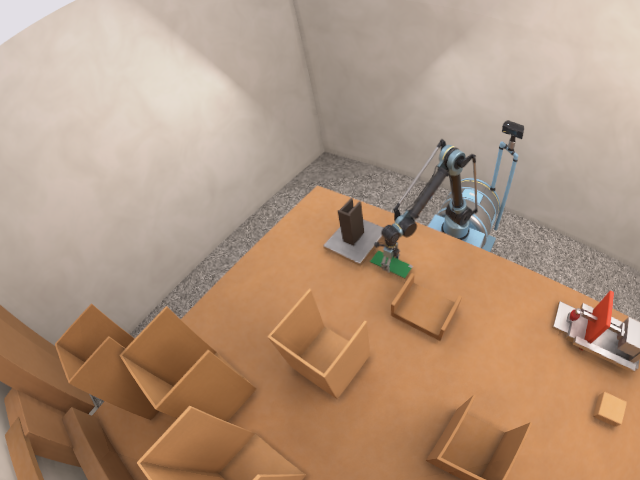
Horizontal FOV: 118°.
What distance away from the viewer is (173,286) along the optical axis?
9.564 ft

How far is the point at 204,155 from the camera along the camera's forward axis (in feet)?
8.76

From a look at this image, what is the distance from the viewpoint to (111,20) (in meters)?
1.47

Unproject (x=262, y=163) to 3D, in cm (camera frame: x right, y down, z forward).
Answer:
(-62.6, -83.3, 329.1)

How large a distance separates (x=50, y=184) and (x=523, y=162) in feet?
12.69

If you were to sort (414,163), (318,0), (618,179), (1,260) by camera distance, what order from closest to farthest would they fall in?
(1,260) → (618,179) → (318,0) → (414,163)

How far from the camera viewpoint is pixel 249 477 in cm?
112.0

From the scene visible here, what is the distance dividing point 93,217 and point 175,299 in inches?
46.53

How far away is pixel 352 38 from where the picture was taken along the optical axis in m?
2.60

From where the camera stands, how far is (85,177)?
1.84 metres

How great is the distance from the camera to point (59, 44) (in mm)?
1266

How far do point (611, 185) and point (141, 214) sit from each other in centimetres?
408.0

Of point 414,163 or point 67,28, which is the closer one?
point 67,28

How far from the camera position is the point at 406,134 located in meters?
3.06

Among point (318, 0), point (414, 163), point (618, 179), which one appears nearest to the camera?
point (618, 179)

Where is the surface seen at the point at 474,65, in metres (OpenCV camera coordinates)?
(1.273, -1.438, 2.074)

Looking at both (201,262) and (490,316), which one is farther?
(201,262)

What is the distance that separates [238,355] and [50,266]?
1.73m

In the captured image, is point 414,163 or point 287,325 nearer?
point 287,325

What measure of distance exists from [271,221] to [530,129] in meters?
2.71

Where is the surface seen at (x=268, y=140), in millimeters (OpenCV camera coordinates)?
(-556, -1075, 3224)

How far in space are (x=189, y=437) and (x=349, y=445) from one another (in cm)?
70.2

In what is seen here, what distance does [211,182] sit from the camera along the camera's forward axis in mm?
2853
